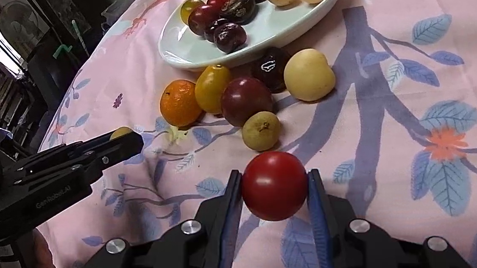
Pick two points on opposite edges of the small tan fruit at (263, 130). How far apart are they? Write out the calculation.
Actual size: about 2.8 cm
Endpoints: (244, 143), (278, 120)
Apparent size = sqrt((278 - 244)^2 + (143 - 120)^2) = 41 px
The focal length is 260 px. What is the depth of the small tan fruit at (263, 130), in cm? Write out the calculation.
Depth = focal length * actual size / apparent size = 260 * 2.8 / 41 = 17.8 cm
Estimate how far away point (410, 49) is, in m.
0.188
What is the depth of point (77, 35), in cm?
140.8
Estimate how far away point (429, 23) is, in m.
0.189
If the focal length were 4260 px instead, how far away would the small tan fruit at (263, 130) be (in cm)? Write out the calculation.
Depth = focal length * actual size / apparent size = 4260 * 2.8 / 41 = 290.9 cm
